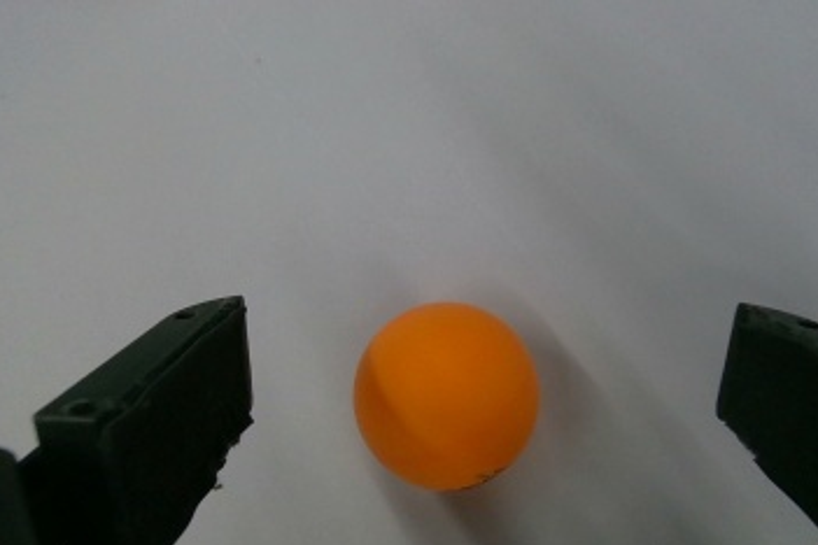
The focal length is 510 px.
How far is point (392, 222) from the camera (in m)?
0.15
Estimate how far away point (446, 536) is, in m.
0.12
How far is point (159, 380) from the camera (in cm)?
6.5
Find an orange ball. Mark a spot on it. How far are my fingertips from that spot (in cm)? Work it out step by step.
Where the fingertips would meet: pixel (472, 308), depth: about 11.2 cm
Orange ball: pixel (446, 380), depth: about 10.2 cm
Forward = object depth - fingertip depth = 10.2 - 11.2 = -1.0 cm
Right of the fingertips: about -0.6 cm
Down from the fingertips: about 1.4 cm
Total distance = sqrt(forward^2 + right^2 + down^2) = sqrt((-1.0)^2 + (-0.6)^2 + 1.4^2) = 1.8 cm
